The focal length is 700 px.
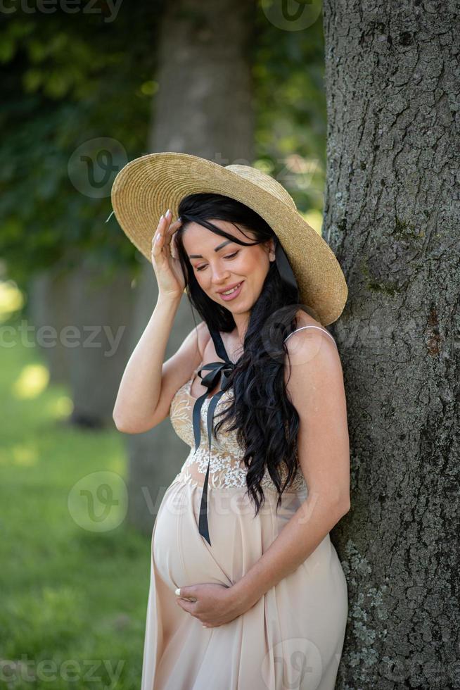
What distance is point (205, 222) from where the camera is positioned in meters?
2.17

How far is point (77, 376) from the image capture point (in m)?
10.4

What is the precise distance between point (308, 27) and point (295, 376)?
4.19 metres

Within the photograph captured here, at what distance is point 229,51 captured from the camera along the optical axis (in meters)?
5.23

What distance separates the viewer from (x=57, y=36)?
5098 millimetres

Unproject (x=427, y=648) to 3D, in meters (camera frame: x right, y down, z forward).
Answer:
(0.58, 0.88, 2.04)

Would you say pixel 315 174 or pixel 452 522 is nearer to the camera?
pixel 452 522

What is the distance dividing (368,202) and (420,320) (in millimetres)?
391

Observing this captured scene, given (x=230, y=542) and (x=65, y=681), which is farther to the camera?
(x=65, y=681)

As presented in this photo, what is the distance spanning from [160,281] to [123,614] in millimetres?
2623

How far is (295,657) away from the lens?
6.63 ft

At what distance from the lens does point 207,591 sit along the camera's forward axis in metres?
2.04

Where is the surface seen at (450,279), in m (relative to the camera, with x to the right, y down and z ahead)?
(0.63, -0.19, 2.02)

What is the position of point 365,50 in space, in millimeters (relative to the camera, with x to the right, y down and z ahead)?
(404, -879, 2096)

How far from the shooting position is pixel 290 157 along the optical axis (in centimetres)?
630

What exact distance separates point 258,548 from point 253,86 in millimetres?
4270

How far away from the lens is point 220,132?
5.21 m

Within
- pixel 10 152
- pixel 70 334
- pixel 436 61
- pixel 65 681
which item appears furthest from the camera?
pixel 70 334

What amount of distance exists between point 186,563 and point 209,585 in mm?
112

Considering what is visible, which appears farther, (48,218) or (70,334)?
(70,334)

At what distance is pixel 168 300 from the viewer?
2.39 metres

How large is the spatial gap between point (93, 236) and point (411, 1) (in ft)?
14.8

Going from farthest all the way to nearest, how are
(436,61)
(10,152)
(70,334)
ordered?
1. (70,334)
2. (10,152)
3. (436,61)
